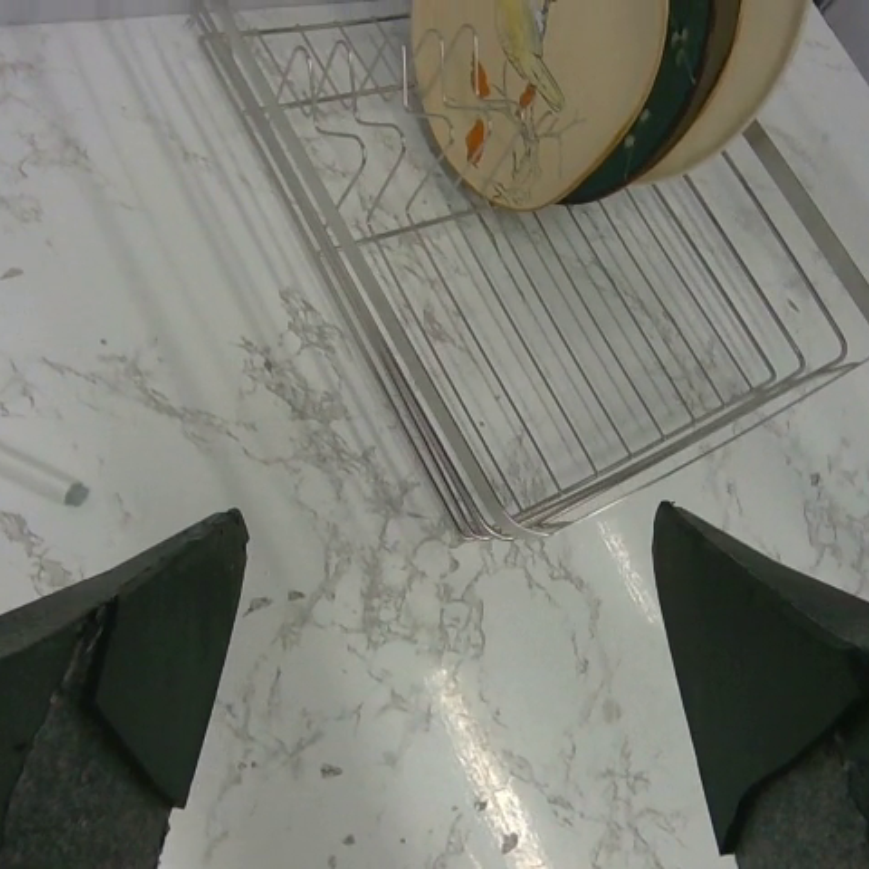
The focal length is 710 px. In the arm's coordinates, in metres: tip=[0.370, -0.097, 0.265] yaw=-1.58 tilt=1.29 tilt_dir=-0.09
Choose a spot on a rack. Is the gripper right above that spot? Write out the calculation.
Rack: pixel (562, 353)
Where the gripper would land: (315, 653)
Offset right in the image ≈ 0.153 m
Offset up in the image ≈ 0.204 m
Image right, in the arm's axes = (cos(yaw), sin(yaw)) = (cos(-1.58), sin(-1.58)) = (-0.009, -1.000)
Image up, in the arm's axes = (-sin(yaw), cos(yaw)) = (1.000, -0.009)
Move = offset right * image right + offset up * image up = 0.153 * (-0.009, -1.000) + 0.204 * (1.000, -0.009) = (0.203, -0.155) m
Target = tip + move = (0.370, -0.097) + (0.203, -0.155) = (0.573, -0.252) m
Distance to move = sqrt(0.203^2 + (-0.155)^2) = 0.255 m
Lined up (within 0.02 m)? 0.255 >= 0.02, so no
